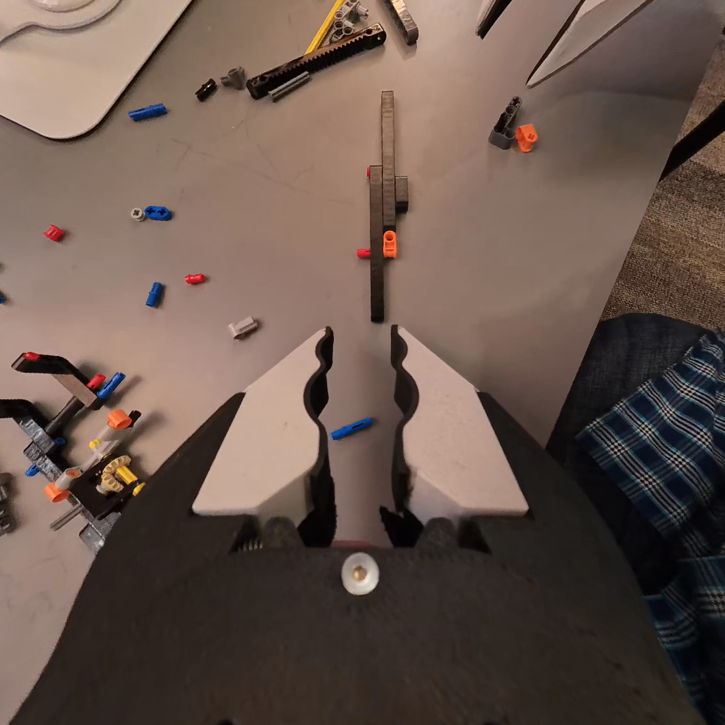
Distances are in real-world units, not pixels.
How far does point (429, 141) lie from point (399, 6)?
0.337 feet

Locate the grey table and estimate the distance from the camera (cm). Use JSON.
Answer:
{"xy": [274, 157], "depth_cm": 20.4}

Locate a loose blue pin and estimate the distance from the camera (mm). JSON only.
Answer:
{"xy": [351, 428], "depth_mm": 167}

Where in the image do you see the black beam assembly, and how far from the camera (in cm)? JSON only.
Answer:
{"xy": [382, 219], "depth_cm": 18.7}

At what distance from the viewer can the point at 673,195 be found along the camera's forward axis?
0.95m

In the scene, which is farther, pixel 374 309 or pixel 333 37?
pixel 333 37

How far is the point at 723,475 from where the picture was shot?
17.1cm

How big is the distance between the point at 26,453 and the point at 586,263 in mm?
340

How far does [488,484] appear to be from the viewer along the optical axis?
0.220ft

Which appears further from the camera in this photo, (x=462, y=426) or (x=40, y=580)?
(x=40, y=580)

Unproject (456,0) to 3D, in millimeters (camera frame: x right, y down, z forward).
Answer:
(68, -263, 221)

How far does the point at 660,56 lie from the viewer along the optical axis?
8.21 inches

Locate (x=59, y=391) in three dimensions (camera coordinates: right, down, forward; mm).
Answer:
(-180, 17, 180)

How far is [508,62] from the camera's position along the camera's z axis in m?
0.21

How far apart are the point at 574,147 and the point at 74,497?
13.91 inches

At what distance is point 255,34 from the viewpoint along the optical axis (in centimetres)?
22.1

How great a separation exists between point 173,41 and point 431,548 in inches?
13.71

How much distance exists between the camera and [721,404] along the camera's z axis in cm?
18.9

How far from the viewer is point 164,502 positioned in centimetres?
6.4

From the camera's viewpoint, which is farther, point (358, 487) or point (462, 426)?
point (358, 487)
